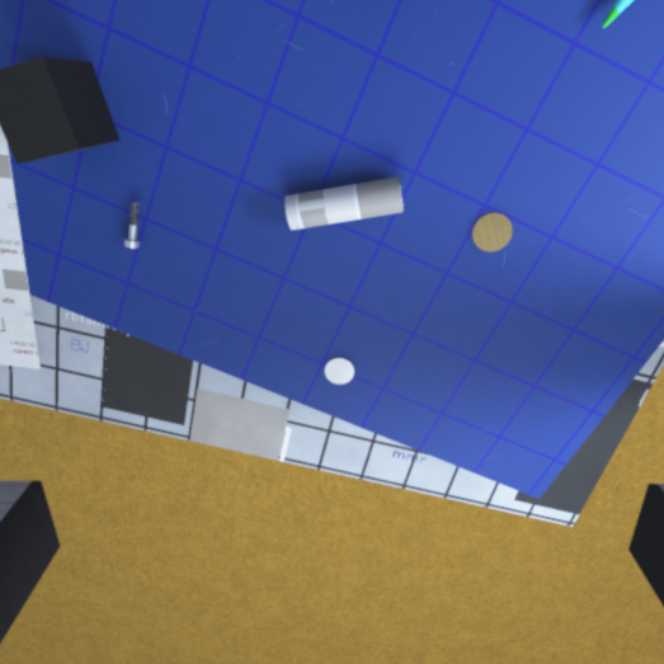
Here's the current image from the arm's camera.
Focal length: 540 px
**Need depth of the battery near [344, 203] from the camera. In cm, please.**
~32.1 cm

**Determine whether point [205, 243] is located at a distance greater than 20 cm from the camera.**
yes

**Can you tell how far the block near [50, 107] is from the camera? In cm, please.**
~27.9 cm

